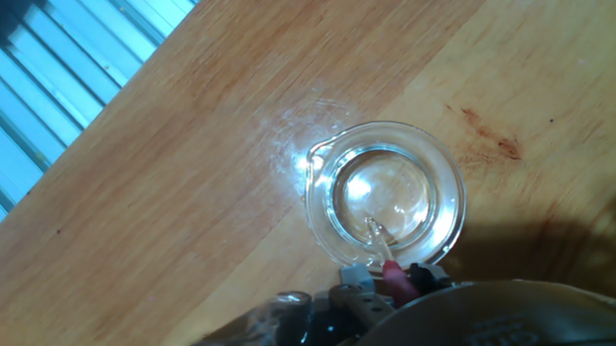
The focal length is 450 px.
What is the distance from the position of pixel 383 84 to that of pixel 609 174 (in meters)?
0.166

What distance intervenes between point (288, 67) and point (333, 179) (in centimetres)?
9.2

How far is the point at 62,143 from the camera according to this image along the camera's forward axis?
1.202 ft

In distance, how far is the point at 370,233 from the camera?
0.321 meters

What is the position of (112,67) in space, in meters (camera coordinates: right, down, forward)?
(-0.157, -0.084, 0.365)

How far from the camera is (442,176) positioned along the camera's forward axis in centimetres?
31.4

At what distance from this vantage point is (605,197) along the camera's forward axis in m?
0.304

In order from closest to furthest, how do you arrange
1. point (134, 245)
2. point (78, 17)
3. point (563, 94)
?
point (563, 94) → point (134, 245) → point (78, 17)

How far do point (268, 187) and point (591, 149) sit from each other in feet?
0.747

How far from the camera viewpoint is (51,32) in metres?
0.375

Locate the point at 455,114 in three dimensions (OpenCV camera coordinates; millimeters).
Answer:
(106, -42, 321)

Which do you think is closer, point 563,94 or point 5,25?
point 563,94

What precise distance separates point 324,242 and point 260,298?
0.210ft

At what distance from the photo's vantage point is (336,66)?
13.23 inches

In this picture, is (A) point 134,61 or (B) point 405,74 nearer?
(B) point 405,74

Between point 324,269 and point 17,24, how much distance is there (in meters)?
0.326

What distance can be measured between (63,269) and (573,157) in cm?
38.7

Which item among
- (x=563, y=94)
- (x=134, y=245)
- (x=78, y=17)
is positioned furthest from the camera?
(x=78, y=17)

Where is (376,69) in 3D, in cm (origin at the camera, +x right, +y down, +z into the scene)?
(5.1, -7.6, 33.2)

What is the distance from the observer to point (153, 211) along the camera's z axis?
0.349 m

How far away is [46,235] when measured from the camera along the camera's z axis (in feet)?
1.181

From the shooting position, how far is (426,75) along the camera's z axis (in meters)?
0.326
